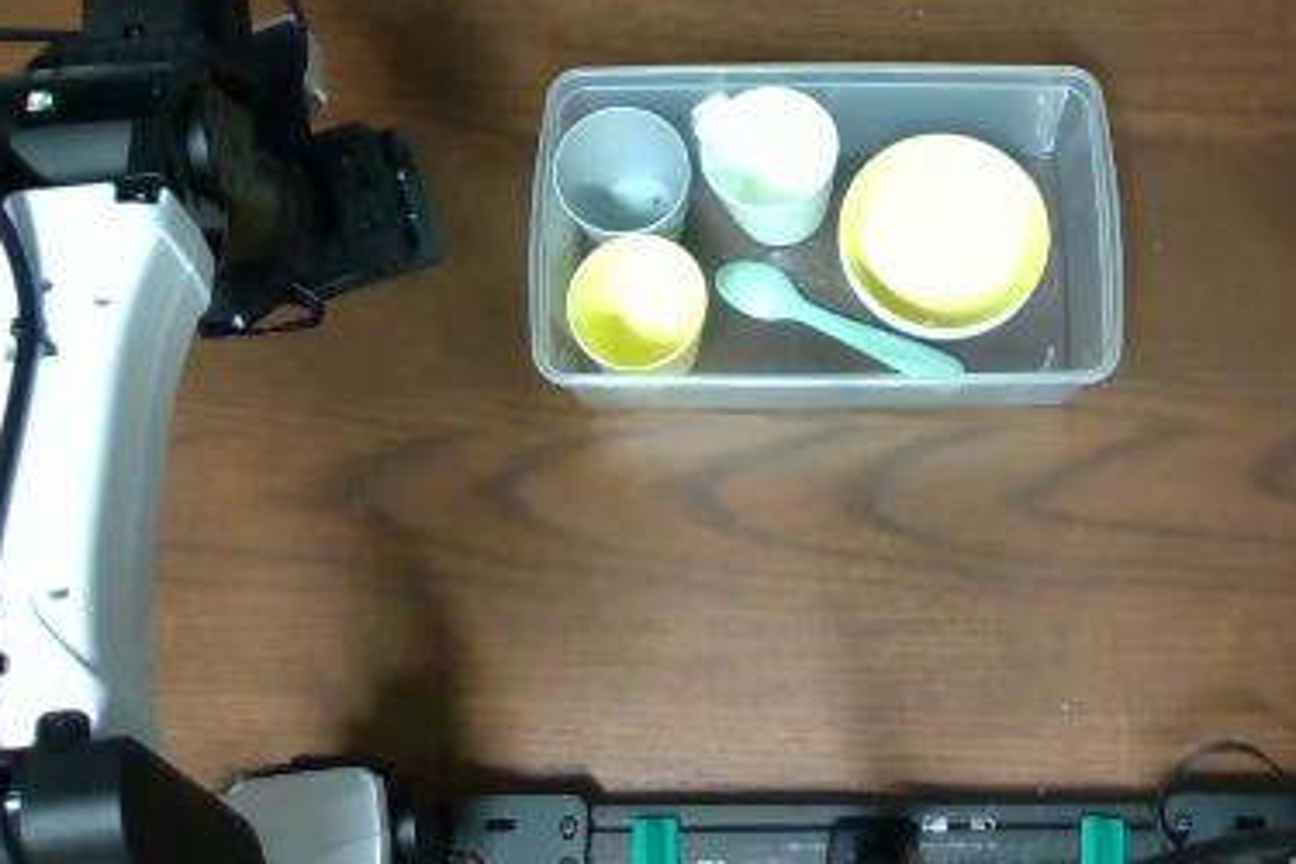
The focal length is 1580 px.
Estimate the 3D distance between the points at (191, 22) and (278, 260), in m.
0.109
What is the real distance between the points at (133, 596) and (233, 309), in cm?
25.3
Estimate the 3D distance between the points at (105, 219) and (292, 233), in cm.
15.8
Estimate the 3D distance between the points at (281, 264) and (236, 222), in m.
0.057
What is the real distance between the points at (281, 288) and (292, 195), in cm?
6.2
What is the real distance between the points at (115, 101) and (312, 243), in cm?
16.1
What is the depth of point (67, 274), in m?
0.477
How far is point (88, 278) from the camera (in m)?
0.476
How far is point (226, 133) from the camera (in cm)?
54.4
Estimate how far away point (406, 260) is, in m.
0.693
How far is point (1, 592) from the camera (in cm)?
41.9
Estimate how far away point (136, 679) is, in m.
0.438
